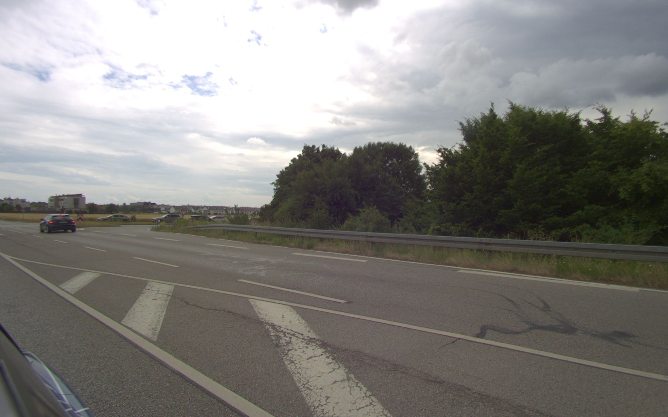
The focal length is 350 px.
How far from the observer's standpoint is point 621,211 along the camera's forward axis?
43.6ft

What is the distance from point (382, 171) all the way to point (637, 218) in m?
21.1

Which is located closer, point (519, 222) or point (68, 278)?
point (68, 278)

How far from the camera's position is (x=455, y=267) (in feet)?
29.2

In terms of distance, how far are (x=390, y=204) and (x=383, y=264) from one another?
63.6 ft

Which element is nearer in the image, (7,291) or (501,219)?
(7,291)

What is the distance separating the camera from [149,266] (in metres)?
9.68

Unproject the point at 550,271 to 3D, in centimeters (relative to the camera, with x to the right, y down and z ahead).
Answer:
(493, 138, 771)

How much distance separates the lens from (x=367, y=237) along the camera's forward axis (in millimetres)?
12243

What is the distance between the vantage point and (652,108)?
15.0 metres

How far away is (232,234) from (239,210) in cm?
523

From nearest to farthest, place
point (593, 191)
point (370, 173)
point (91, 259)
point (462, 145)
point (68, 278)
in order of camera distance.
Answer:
point (68, 278), point (91, 259), point (593, 191), point (462, 145), point (370, 173)

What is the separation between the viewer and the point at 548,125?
14826 mm

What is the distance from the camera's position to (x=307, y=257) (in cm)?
1121

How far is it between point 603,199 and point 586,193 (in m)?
2.24

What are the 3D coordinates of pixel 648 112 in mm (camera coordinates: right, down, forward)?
(14136, -4084, 15347)

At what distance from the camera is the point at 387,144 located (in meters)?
36.3

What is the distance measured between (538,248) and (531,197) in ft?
21.0

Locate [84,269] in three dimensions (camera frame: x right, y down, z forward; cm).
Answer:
(-660, 163, 938)

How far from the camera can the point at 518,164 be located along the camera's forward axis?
48.9 feet

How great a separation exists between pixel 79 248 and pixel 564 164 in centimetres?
2104

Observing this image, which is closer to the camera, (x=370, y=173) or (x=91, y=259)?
(x=91, y=259)

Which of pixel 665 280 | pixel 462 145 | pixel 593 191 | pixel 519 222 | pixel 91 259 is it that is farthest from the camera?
pixel 462 145
